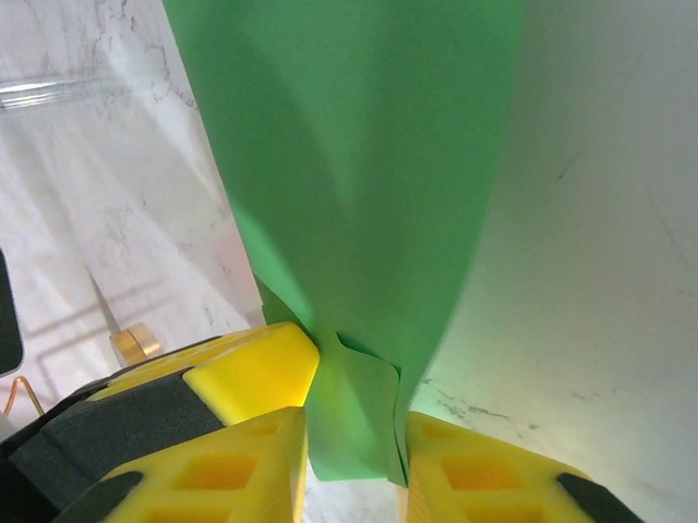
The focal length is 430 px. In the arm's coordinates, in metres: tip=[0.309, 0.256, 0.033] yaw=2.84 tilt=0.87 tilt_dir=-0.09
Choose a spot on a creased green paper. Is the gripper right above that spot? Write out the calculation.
Creased green paper: at (354, 114)
Where the gripper would land: (413, 383)
Offset right in the picture ≈ -0.020 m
Offset up in the picture ≈ 0.060 m
Picture right, in the arm's axes = (cos(yaw), sin(yaw)) = (cos(2.84), sin(2.84)) = (-0.955, 0.297)
Picture up, in the arm's axes = (-sin(yaw), cos(yaw)) = (-0.297, -0.955)
Move = offset right × picture right + offset up × picture up = -0.020 × (-0.955, 0.297) + 0.060 × (-0.297, -0.955) = (0.001, -0.063) m
Goal = tip + move = (0.309, 0.256) + (0.001, -0.063) = (0.310, 0.193) m
Length of the move = √(0.001² + (-0.063)²) = 0.063 m
Lined up (within 0.02 m)? 0.063 ≥ 0.02, so no
